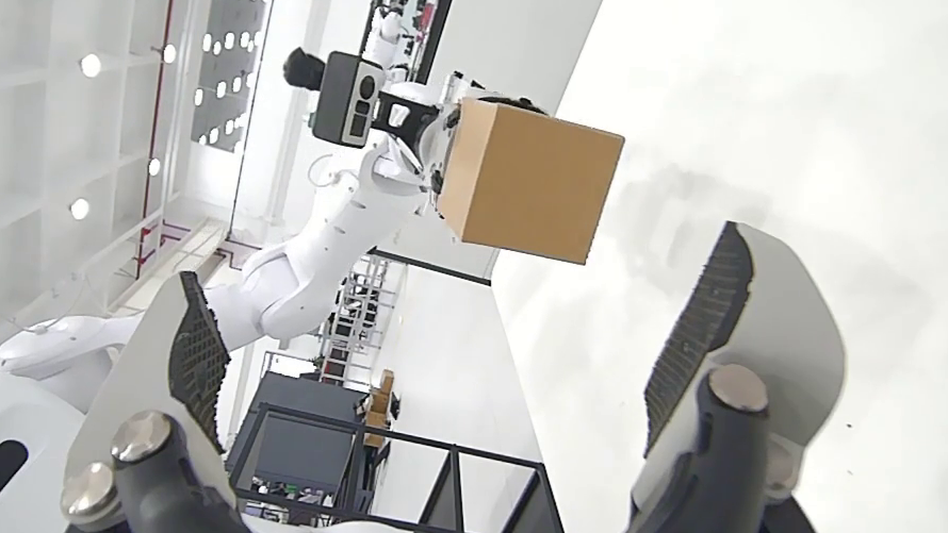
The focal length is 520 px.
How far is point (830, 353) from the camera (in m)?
0.076
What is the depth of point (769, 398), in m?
0.074
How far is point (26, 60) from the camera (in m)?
4.342
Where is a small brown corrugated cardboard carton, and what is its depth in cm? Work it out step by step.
Position in the image: (528, 179)
Opposite edges: (508, 249), (544, 115)
Size in pixels = sqrt((544 - 508)^2 + (249 - 115)^2) = 139 px
True size: about 8.0 cm
Depth = focal length * true size / size in pixels = 520 * 8.0 / 139 = 29.9 cm
